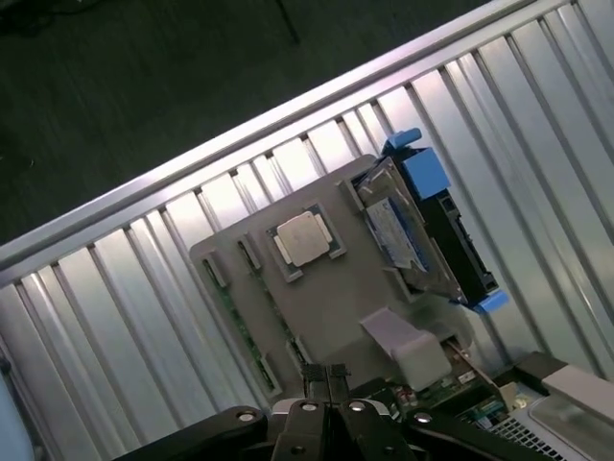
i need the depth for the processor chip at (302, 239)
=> Around 356 millimetres.
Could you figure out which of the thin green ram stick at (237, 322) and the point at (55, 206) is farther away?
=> The point at (55, 206).
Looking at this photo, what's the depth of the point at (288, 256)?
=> Around 357 millimetres.
